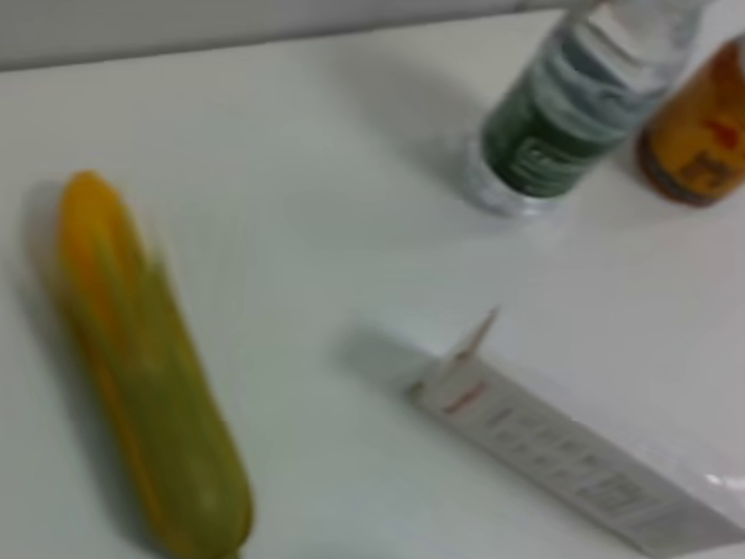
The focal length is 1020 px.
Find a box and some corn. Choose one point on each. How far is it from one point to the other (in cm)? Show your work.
Box: at (586, 468), depth ≈ 44.4 cm
Corn: at (148, 386), depth ≈ 39.2 cm
Difference in the image plane ≈ 18.7 cm
Depth difference = 44.4 − 39.2 = 5.2 cm
Straight-line distance = √(difference in the image plane² + depth difference²) = √(18.7² + 5.2²) = 19.4 cm
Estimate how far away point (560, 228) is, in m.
0.546
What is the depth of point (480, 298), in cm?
51.1
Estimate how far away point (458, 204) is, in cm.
52.7
